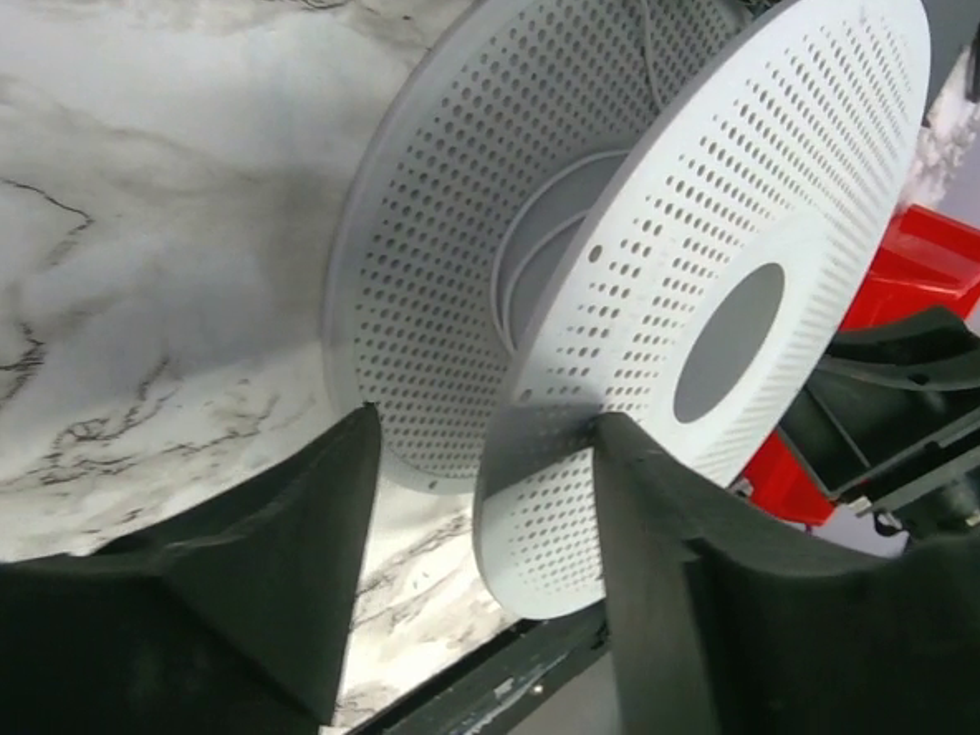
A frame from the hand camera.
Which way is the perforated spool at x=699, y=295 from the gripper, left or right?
Right.
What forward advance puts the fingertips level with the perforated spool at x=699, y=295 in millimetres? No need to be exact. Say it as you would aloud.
Twenty-five millimetres.
